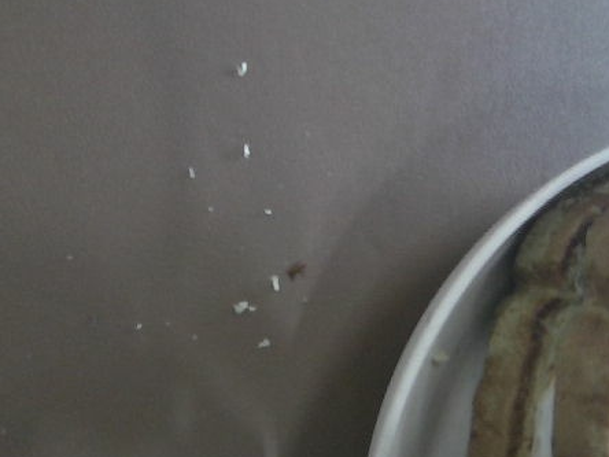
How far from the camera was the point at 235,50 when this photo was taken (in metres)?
0.15

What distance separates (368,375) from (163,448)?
5.5 cm

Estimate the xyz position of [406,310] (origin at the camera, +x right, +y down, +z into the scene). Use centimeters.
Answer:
(2.8, 2.3, 17.3)

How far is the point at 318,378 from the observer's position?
167 mm

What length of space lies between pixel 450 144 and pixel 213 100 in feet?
0.21

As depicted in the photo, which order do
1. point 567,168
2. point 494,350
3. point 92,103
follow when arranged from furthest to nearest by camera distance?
point 567,168 → point 494,350 → point 92,103

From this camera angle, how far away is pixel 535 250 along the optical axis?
160 millimetres

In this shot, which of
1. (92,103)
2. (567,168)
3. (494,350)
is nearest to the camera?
(92,103)

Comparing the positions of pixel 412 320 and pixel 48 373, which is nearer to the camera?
pixel 48 373

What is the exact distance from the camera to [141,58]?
14.5 centimetres

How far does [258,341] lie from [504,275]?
68 millimetres

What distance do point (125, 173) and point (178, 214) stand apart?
0.01m

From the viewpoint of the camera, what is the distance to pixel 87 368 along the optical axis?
14.8 cm

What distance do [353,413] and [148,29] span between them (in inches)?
4.29

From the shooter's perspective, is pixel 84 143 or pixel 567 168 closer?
pixel 84 143

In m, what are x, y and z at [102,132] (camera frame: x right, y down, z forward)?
(-0.045, -0.021, 0.144)

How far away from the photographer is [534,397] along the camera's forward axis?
15.2 cm

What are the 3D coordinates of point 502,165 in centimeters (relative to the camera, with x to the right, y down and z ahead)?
(5.6, -1.8, 17.9)

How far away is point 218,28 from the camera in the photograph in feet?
0.49

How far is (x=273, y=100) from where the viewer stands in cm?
15.6

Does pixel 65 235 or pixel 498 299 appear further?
pixel 498 299

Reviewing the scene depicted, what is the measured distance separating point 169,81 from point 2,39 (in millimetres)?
35

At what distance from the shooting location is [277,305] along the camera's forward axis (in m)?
0.16
